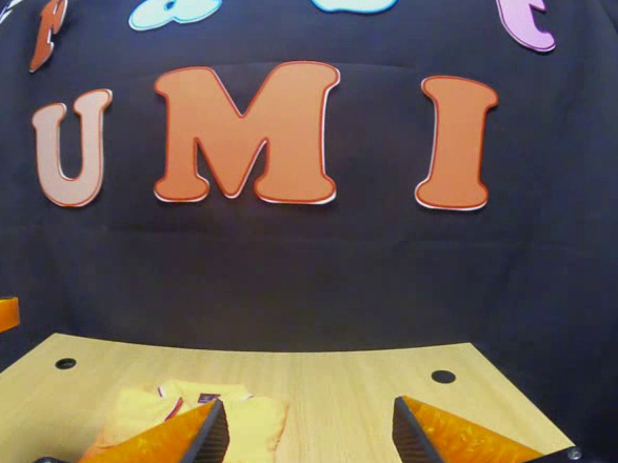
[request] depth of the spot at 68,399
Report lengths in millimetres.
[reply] It's 412 millimetres away.
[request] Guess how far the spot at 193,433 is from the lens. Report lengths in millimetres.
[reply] The camera is 101 millimetres from the spot at 193,433.
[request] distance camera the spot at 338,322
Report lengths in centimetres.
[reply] Close to 69.6 centimetres.
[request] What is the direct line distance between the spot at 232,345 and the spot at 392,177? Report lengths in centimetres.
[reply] roughly 53.3 centimetres
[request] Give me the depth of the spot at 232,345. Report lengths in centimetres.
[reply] About 70.8 centimetres from the camera.
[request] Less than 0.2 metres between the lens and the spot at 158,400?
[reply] no
